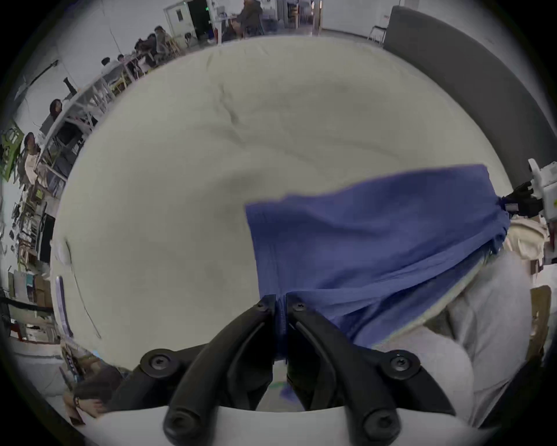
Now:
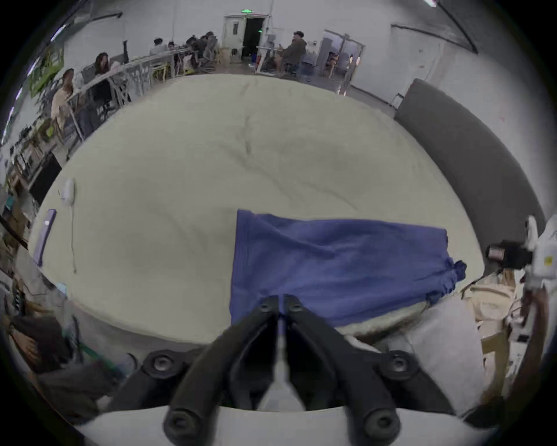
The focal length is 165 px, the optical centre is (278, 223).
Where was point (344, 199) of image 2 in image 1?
[376, 149]
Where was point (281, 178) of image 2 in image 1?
[290, 141]
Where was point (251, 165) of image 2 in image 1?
[245, 137]
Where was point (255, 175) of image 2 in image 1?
[255, 148]
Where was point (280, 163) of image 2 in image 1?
[282, 122]
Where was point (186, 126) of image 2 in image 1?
[155, 123]
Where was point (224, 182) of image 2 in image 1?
[218, 172]
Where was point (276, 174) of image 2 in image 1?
[281, 139]
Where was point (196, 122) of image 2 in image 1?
[165, 114]
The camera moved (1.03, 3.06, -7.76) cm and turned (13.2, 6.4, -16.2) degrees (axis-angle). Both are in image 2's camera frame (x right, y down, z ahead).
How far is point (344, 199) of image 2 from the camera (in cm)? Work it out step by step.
Same point in image 1: (376, 149)
Lens distortion: too large to triangulate
Estimated depth ≈ 32.9 cm
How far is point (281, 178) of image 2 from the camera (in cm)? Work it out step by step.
Same point in image 1: (290, 141)
Lens distortion: too large to triangulate
Estimated depth ≈ 32.1 cm
